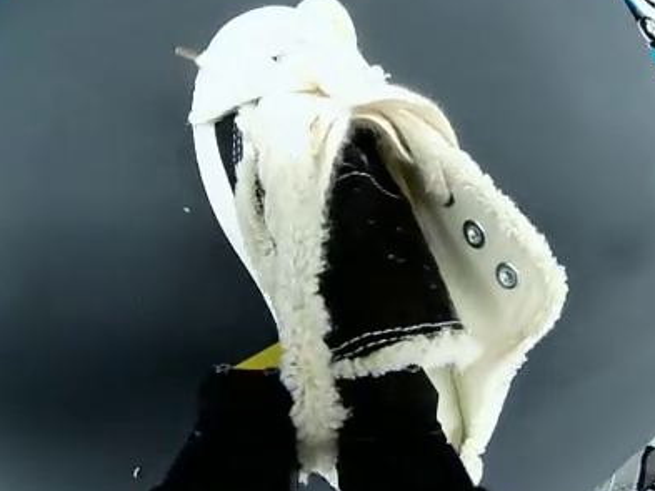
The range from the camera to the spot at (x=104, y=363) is 6.2 inches.
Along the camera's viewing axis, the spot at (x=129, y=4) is 7.0 inches out.
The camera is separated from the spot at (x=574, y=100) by 9.0 inches.
